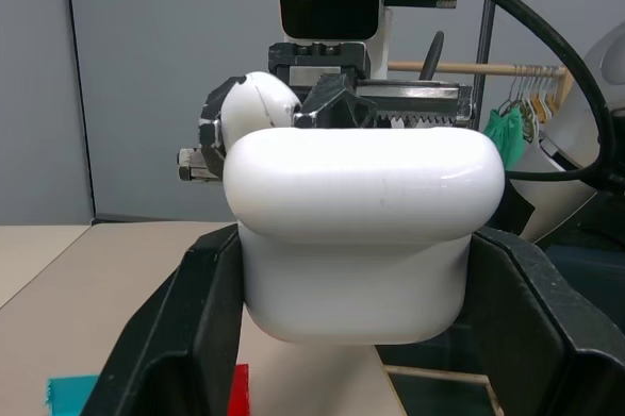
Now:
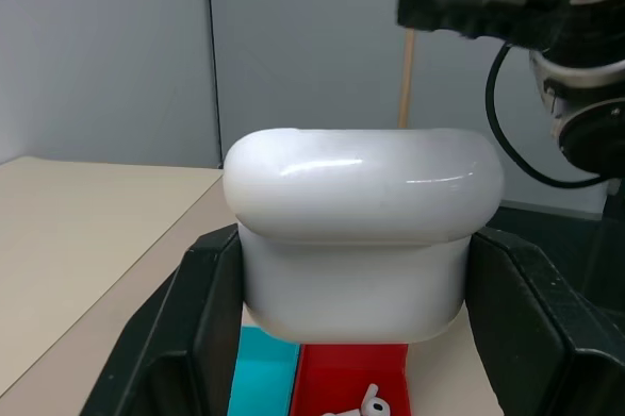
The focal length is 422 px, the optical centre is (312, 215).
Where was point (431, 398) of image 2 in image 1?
[274, 414]
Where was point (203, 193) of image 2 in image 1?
[66, 244]
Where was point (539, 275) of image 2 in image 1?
on the gripper
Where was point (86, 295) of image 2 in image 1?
out of view
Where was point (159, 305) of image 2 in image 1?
on the gripper
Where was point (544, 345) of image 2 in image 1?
on the gripper
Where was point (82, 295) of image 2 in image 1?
out of view
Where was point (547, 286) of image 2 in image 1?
on the gripper
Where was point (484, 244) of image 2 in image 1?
on the gripper
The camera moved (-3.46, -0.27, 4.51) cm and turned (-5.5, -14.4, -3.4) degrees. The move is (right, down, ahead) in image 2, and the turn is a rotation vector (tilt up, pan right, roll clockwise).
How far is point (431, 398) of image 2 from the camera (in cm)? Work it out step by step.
Match in image 1: (274, 414)
Lens distortion: small
With the camera's turn undone = (274, 414) rotated by (5.5, 14.4, 3.4) degrees = (370, 368)
Shift in x = 370 − 431 = -61 px
Pixels from centre = 370 − 312 = 58 px
Depth = (focal length × move right − pixels from centre × move ahead) / shift = (422 × (-3.46) − 58 × 4.51) / (-61) = (-1460.12 − 261.58) / (-61) = -1721.7 / (-61) = 28.2 cm
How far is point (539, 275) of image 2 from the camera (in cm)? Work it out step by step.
Match in image 1: it moves with the camera, so can't triangulate
Estimated depth ≈ 7.0 cm
